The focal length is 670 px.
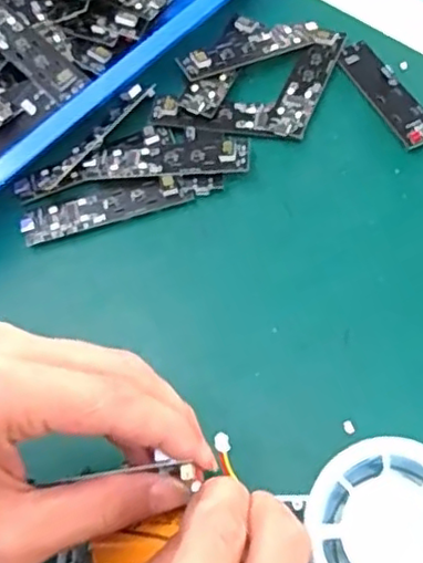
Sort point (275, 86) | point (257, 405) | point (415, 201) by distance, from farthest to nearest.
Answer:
point (275, 86) > point (415, 201) > point (257, 405)

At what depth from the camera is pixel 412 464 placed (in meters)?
0.238

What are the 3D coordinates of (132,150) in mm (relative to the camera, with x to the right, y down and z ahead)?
(-45, -76, 383)

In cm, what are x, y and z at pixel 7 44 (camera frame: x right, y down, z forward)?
(-11.7, -13.7, 38.2)

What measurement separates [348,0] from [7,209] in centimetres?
26.5

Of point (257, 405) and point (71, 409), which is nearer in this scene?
point (71, 409)

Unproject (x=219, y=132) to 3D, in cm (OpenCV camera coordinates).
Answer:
(0.5, -8.8, 38.4)

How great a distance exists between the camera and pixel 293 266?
0.346 m

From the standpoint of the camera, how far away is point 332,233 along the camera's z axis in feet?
1.153

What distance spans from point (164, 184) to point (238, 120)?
0.198 feet

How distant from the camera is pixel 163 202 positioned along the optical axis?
0.372 metres

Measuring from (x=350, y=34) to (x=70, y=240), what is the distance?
0.216m

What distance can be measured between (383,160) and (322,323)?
104mm

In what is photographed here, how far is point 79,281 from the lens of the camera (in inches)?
14.10

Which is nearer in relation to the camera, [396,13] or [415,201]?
[415,201]

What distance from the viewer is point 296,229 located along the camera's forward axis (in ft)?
1.171

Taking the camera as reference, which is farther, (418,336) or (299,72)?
(299,72)

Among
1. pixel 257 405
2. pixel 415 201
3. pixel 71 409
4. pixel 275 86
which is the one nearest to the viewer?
pixel 71 409

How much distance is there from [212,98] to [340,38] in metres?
0.094

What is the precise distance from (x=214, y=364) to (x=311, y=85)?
0.177 meters

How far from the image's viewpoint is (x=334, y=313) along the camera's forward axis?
0.331 m

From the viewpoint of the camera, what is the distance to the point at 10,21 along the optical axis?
38.7cm

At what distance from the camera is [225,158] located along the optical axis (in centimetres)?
36.5
